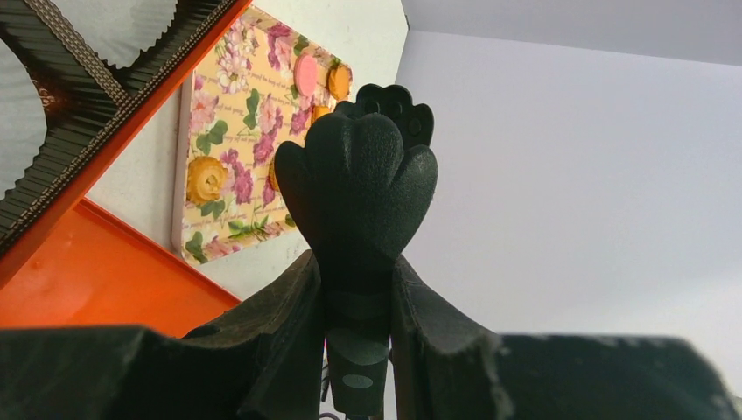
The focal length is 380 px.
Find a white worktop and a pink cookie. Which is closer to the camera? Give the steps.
White worktop: pixel (140, 174), depth ≈ 26.1 cm
Pink cookie: pixel (305, 75), depth ≈ 42.2 cm
Comparison: 26.1 < 42.2
Closer to the camera: white worktop
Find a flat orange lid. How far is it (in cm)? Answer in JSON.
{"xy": [87, 284], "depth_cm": 23.8}
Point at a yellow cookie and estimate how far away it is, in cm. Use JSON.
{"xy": [206, 179], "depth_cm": 30.8}
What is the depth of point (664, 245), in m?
0.669
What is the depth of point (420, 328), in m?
0.074
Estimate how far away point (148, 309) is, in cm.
29.0
